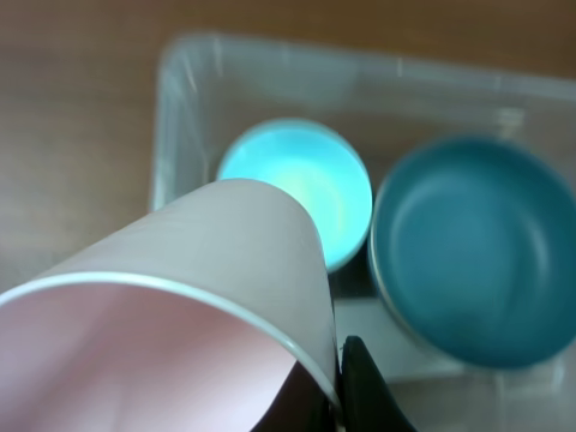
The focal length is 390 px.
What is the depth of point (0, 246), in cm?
29.9
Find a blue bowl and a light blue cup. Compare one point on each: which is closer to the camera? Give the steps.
Blue bowl: pixel (484, 262), depth ~ 37.2 cm
Light blue cup: pixel (288, 154), depth ~ 33.7 cm
Compare the depths: 33.7 < 37.2
Closer: light blue cup
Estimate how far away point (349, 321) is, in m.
0.352
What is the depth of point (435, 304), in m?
0.347
